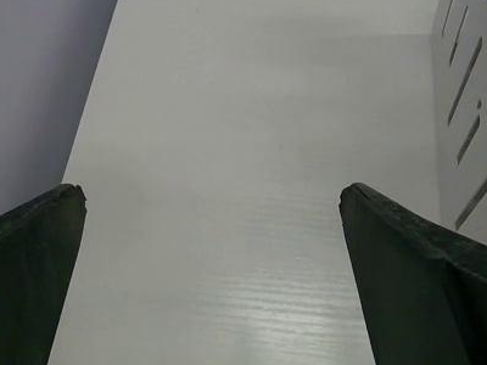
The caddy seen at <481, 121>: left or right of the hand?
right
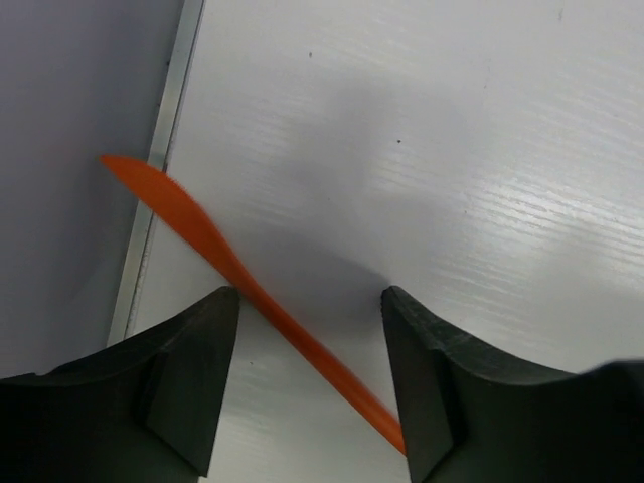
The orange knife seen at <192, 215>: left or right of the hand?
left
